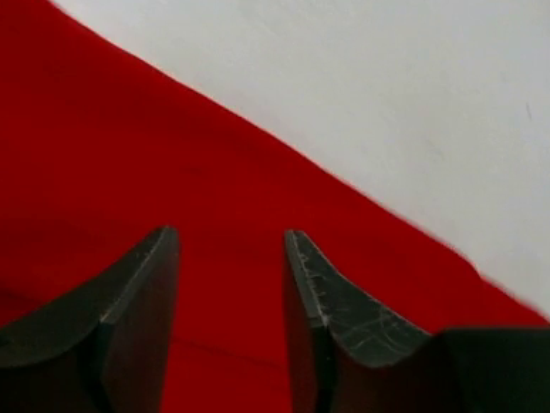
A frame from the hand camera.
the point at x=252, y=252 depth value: 0.278 metres
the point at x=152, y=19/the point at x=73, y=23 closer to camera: the point at x=73, y=23
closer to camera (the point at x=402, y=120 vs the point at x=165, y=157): the point at x=165, y=157
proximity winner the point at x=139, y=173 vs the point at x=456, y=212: the point at x=139, y=173
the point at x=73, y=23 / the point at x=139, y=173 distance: 0.064 metres
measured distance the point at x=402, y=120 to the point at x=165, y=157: 0.192 metres
